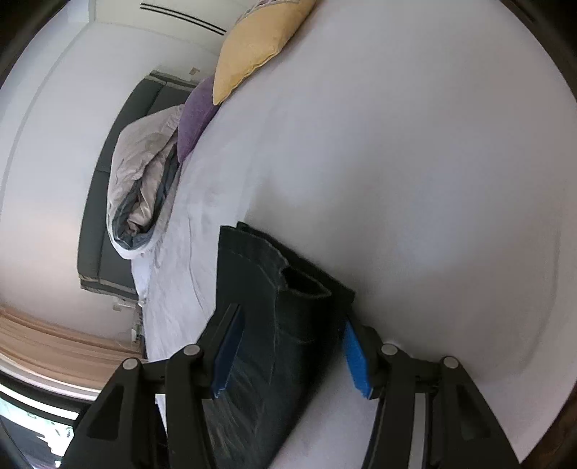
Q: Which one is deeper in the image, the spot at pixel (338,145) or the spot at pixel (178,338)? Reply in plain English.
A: The spot at pixel (178,338) is more distant.
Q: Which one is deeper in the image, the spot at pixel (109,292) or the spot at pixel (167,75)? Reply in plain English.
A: The spot at pixel (109,292) is more distant.
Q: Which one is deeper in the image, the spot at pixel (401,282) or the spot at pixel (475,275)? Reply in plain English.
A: The spot at pixel (401,282) is more distant.
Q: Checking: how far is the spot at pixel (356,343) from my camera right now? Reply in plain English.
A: That's 8.5 cm.
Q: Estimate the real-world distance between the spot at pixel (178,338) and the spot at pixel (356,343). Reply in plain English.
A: It's about 48.0 cm.
